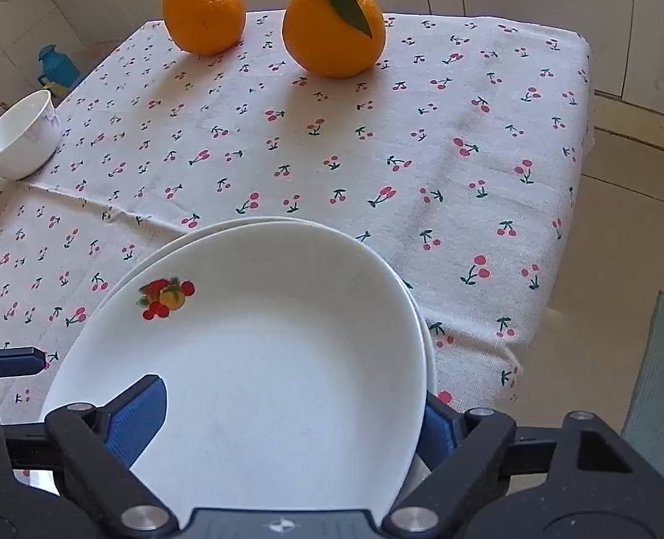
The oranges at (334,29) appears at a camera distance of 12 inches.
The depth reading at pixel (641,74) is 30 inches.
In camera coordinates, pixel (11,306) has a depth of 12 inches.
